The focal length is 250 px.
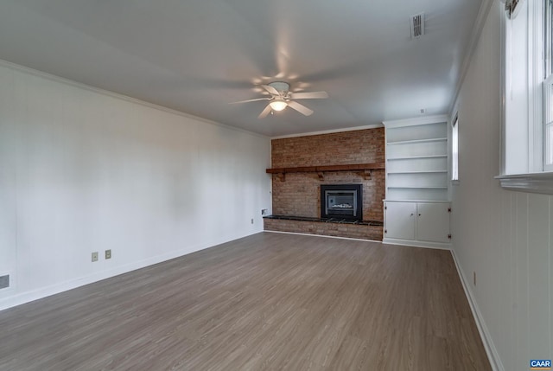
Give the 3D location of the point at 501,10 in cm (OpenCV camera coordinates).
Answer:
(134, -104, 150)

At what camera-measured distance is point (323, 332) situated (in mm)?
2121

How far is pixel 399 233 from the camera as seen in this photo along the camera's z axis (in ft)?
16.6

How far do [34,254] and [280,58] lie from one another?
3.45 metres

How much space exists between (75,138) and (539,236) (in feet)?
14.1

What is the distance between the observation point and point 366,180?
5793mm

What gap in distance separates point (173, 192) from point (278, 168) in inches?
123

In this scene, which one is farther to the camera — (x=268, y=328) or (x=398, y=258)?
(x=398, y=258)

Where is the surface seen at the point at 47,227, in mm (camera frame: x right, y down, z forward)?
(-2658, 492, 2938)

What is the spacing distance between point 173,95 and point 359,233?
4455 mm

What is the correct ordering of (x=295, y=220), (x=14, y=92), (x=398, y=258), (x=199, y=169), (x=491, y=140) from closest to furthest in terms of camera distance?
(x=491, y=140)
(x=14, y=92)
(x=398, y=258)
(x=199, y=169)
(x=295, y=220)

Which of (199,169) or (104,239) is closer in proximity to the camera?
(104,239)

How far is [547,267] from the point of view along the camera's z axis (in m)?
1.00

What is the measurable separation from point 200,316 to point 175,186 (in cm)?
262

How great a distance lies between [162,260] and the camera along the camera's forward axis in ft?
13.7

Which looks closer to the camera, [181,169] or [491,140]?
[491,140]

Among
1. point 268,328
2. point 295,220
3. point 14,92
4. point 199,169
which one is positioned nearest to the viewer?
point 268,328

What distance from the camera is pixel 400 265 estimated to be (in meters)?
3.76

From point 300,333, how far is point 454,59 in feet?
10.1

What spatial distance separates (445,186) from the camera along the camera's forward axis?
5.02m

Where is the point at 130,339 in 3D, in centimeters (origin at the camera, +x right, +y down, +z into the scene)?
(-120, 127, 208)

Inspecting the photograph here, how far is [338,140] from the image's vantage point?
6.16 m

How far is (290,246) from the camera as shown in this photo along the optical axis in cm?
502
